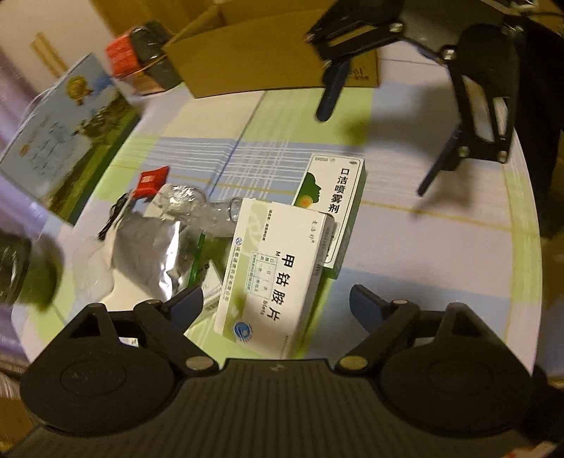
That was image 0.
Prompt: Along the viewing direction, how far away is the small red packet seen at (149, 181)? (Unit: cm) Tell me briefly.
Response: It's 34.0 centimetres away.

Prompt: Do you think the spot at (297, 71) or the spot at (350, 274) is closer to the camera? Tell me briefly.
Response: That would be the spot at (350, 274).

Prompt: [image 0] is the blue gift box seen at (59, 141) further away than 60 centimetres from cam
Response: no

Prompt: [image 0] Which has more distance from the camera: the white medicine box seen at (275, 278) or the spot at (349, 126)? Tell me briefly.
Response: The spot at (349, 126) sits farther back.

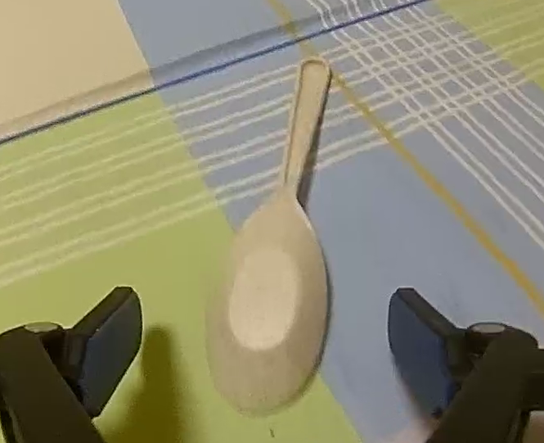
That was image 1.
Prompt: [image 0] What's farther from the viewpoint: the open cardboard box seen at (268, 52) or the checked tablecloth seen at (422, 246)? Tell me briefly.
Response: The open cardboard box.

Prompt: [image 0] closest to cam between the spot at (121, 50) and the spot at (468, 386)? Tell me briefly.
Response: The spot at (468, 386) is in front.

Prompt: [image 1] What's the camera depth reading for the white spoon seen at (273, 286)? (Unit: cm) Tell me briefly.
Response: 17.2 centimetres or so.

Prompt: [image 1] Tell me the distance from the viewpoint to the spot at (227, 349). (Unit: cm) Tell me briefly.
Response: Depth: 16.9 centimetres.

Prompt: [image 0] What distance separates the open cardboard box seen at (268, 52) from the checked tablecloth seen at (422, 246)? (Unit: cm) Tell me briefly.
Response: I'd say 32.9 centimetres.

